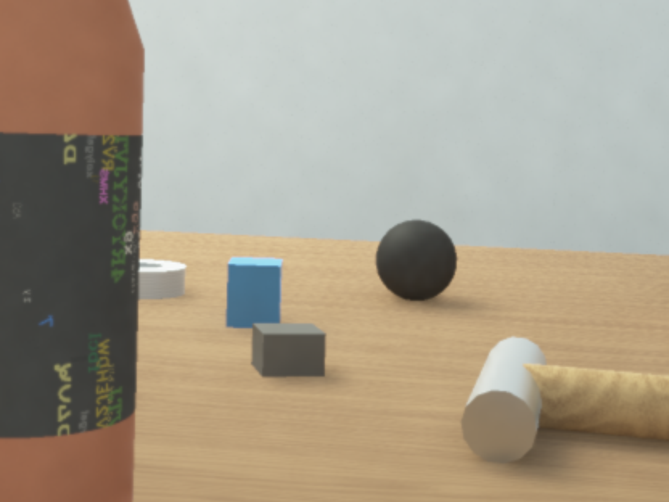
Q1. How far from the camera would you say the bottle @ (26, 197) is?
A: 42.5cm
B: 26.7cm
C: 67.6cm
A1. B

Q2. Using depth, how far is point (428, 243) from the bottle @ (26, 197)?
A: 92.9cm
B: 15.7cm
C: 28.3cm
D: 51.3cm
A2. D

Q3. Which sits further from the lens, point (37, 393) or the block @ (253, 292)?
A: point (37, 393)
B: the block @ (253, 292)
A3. B

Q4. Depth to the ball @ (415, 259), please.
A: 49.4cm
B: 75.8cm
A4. B

